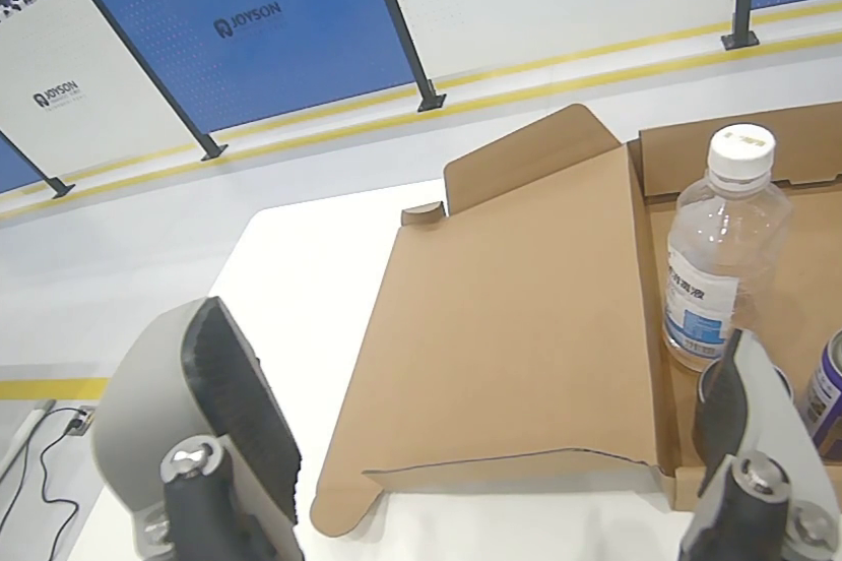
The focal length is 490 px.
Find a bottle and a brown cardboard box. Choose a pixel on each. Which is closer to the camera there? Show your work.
Bottle: pixel (730, 222), depth ≈ 25.3 cm
Brown cardboard box: pixel (514, 352), depth ≈ 37.3 cm
Compare the depths: 25.3 < 37.3
Answer: bottle
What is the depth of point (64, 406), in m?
1.74
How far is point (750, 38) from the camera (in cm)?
204.3
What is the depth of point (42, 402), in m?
1.78
